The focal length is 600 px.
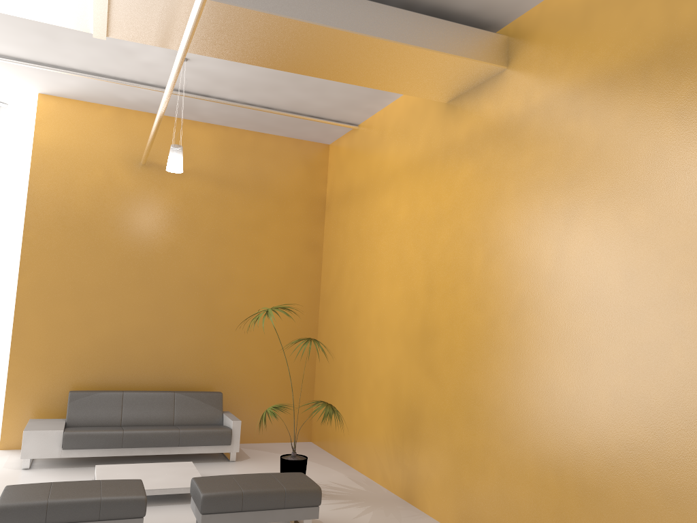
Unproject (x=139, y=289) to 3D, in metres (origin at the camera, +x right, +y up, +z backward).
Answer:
(-2.80, -0.38, -8.11)

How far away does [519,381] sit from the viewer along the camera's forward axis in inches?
188

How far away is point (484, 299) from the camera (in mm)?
5296

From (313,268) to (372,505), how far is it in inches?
155

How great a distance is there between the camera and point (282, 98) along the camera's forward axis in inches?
294

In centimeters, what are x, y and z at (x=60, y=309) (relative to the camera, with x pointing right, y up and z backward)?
(-368, -61, -772)

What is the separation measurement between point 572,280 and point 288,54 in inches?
117

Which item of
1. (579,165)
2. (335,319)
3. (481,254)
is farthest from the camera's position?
(335,319)

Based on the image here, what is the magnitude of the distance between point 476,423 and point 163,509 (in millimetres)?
2964

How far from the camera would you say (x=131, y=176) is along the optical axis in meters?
8.17

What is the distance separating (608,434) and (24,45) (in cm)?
660

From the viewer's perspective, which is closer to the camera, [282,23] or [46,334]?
[282,23]

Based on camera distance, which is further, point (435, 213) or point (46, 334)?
point (46, 334)

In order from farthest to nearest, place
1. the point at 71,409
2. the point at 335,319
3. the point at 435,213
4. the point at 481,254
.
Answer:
the point at 335,319 > the point at 71,409 > the point at 435,213 > the point at 481,254

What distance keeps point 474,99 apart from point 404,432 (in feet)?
11.4

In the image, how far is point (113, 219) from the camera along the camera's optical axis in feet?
26.4

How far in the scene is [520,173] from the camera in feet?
16.4

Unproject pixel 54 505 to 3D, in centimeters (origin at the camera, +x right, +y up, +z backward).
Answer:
(-210, -175, -432)

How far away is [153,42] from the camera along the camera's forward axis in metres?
5.01

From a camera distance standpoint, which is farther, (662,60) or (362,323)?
(362,323)

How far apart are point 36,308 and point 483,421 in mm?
5709

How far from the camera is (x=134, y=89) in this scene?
746cm

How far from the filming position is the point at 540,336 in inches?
181
